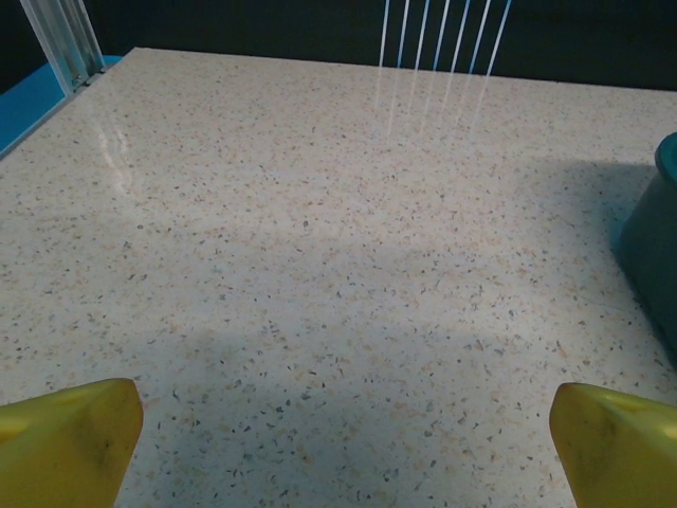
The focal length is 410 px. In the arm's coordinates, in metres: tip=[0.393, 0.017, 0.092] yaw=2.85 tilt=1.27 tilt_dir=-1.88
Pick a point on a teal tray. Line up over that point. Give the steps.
Teal tray: at (651, 243)
Where the gripper would land: (330, 503)
Offset right in the picture ≈ 0.158 m
Offset up in the picture ≈ 0.111 m
Picture right, in the arm's axes = (cos(yaw), sin(yaw)) = (cos(2.85), sin(2.85)) = (-0.958, 0.287)
Picture up, in the arm's axes = (-sin(yaw), cos(yaw)) = (-0.287, -0.958)
Move = offset right · picture right + offset up · picture up = 0.158 · (-0.958, 0.287) + 0.111 · (-0.287, -0.958) = (-0.183, -0.061) m
New position = tip + move = (0.393, 0.017) + (-0.183, -0.061) = (0.210, -0.044) m
Length of the move = √((-0.183)² + (-0.061)²) = 0.193 m
Lined up to begin with (within 0.02 m)? 0.193 ≥ 0.02, so no
